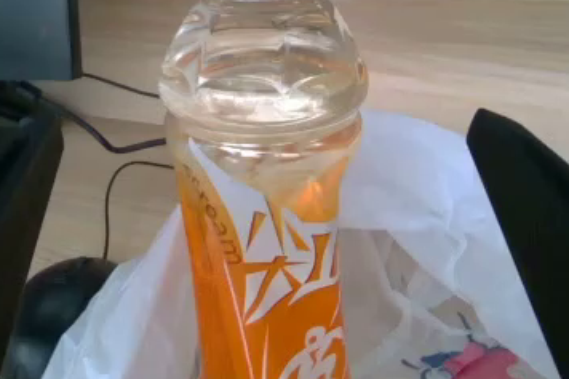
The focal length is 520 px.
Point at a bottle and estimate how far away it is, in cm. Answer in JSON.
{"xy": [262, 83], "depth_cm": 13.5}
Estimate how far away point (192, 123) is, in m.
0.143
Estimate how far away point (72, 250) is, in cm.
37.7
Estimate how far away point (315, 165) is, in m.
0.143
